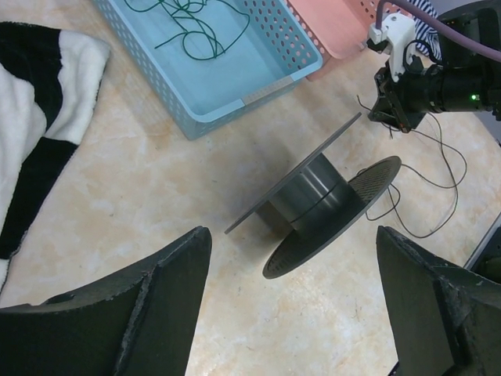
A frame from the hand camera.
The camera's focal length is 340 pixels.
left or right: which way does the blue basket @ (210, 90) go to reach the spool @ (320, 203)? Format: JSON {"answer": "right"}
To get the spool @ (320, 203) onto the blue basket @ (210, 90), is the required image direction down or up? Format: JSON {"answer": "up"}
